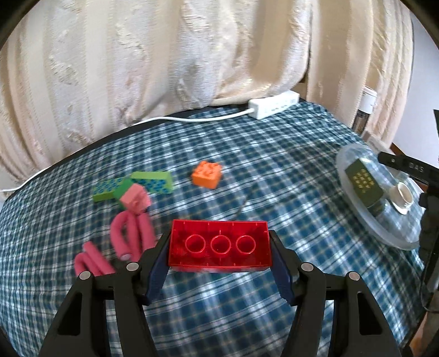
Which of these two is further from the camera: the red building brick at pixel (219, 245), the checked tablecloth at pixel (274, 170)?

The checked tablecloth.

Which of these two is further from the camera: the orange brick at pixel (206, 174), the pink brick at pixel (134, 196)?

The orange brick.

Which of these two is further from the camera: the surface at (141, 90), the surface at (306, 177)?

The surface at (141, 90).

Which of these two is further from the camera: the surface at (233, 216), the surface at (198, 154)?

The surface at (198, 154).

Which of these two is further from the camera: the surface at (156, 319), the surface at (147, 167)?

The surface at (147, 167).

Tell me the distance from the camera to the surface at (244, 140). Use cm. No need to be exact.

Roughly 33 centimeters.

